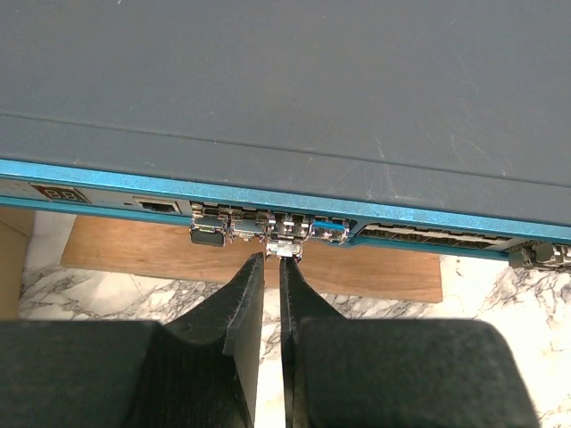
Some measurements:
point [241, 75] observed depth:
13 cm
point [523, 187] camera range:
13 cm
point [305, 172] camera depth:
12 cm
3D distance between point [523, 187] and point [293, 199]:
8 cm
point [516, 93] distance from lens:
14 cm
camera-to-point [175, 90] distance:
12 cm
nearest to cam (point [293, 199]|point [277, 41]):
Point [293, 199]
